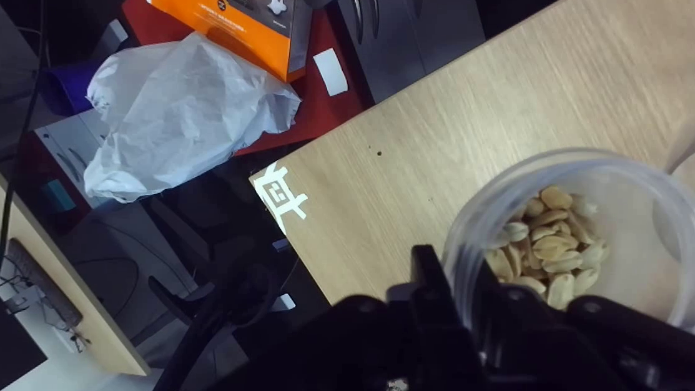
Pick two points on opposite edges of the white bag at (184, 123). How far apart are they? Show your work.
True span ≈ 26.0 cm
Edge pixels: (156, 44), (202, 172)
Span in the image = √((202 − 156)² + (172 − 44)²) = 136 px
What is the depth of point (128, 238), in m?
2.657
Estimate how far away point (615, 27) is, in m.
0.364
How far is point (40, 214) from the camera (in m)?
2.052
